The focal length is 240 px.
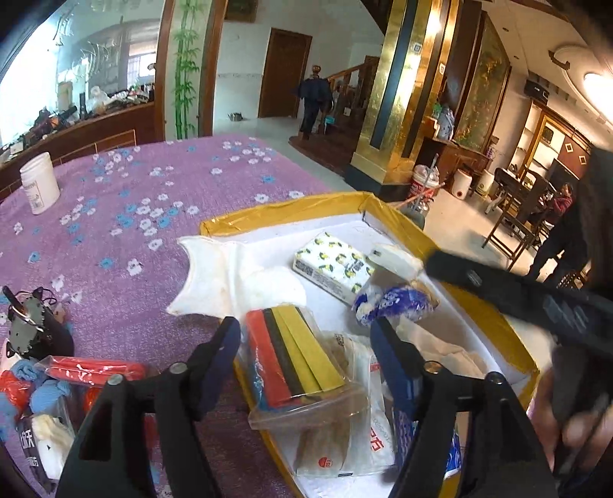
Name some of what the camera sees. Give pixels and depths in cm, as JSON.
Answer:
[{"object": "crinkly blue-and-white bag", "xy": [394, 303], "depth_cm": 19.1}, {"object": "white cloth", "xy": [230, 276], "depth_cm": 18.3}, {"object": "lemon-print tissue pack", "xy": [331, 269], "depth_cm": 21.7}, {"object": "white foam box", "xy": [291, 208], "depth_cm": 27.1}, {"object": "cream sponge block", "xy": [396, 261], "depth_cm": 22.7}, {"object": "purple flowered cover", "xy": [126, 215], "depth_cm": 27.6}]

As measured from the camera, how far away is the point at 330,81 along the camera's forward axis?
2.44m

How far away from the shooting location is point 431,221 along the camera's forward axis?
2.10 m

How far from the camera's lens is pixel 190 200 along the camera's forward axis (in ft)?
1.07

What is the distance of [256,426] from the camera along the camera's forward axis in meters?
0.10

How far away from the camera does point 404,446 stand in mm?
107

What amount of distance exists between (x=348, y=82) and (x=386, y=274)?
348.6 cm

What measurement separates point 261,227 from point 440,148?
2.52 m

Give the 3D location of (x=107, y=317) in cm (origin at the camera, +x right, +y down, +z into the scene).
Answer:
(-19.0, 5.7, 16.1)

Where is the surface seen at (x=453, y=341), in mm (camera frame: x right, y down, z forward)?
(153, 86, 197)

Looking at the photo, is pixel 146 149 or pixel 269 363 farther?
pixel 146 149

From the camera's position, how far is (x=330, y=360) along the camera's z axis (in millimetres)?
134

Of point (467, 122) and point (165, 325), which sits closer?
point (165, 325)

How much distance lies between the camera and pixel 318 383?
4.74 inches

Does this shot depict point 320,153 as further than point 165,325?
Yes

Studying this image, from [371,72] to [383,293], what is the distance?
3797mm

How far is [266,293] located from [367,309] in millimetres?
86

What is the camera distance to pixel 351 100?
2.94 m
